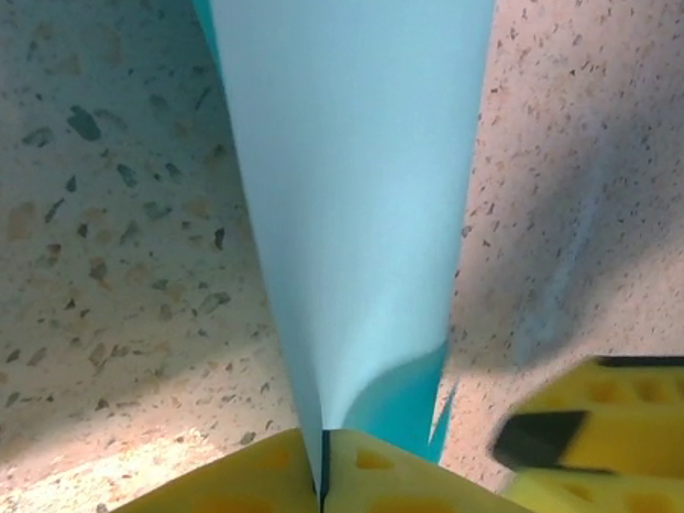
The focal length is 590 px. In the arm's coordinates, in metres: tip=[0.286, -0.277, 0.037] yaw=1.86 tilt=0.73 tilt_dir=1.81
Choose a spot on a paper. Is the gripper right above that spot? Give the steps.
Paper: at (346, 154)
Where the gripper would land: (227, 373)
Gap right in the image ≈ 0.026 m
Gap up in the image ≈ 0.037 m
Image right, in the arm's axes = (cos(yaw), sin(yaw)) = (cos(1.86), sin(1.86)) = (-0.285, 0.958)
Image up, in the arm's axes = (-sin(yaw), cos(yaw)) = (-0.958, -0.285)
Move = gap right × image right + gap up × image up = 0.026 × (-0.285, 0.958) + 0.037 × (-0.958, -0.285) = (-0.043, 0.014) m
New position = tip + move = (0.286, -0.277) + (-0.043, 0.014) = (0.243, -0.263) m
Length of the move = √((-0.043)² + 0.014²) = 0.045 m
Lined up (within 0.02 m)? 0.045 ≥ 0.02, so no
